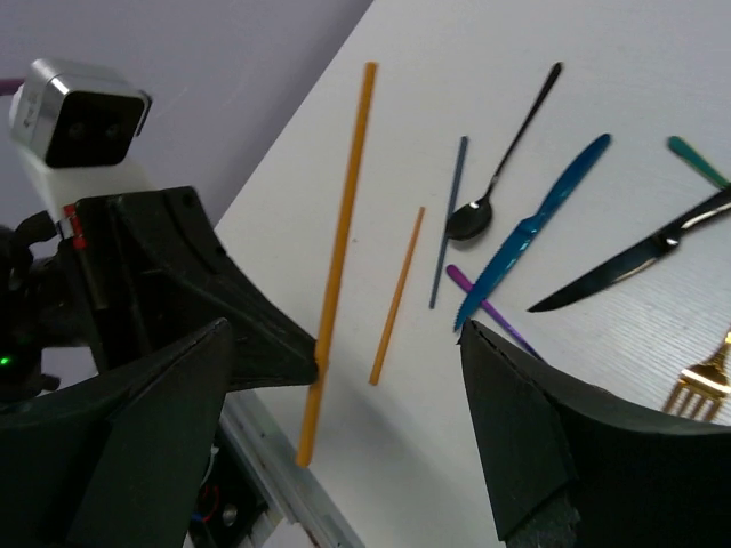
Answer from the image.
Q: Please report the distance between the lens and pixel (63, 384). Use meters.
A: 0.686 m.
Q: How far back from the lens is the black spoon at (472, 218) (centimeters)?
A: 41.7 cm.
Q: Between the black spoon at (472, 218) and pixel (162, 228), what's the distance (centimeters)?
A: 28.7 cm.
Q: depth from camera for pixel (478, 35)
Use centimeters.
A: 51.3 cm.
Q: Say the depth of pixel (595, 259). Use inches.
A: 14.1 in.
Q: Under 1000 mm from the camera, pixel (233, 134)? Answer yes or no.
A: Yes.
